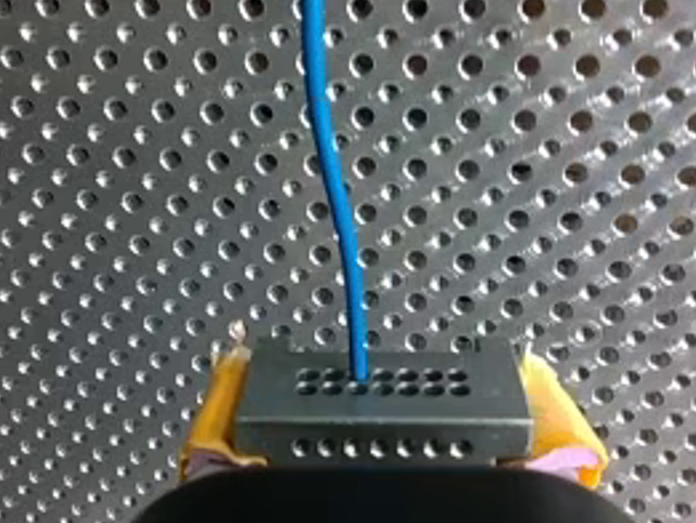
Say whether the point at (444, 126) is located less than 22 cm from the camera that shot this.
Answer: No
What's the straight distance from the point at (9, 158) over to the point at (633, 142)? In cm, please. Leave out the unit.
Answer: 25.2
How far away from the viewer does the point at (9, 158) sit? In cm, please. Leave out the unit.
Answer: 34.3
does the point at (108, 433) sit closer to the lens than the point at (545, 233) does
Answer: No
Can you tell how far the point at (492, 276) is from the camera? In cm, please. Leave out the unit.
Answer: 32.5
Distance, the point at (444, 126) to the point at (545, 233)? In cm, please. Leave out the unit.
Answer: 5.8
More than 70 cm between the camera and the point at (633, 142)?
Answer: No
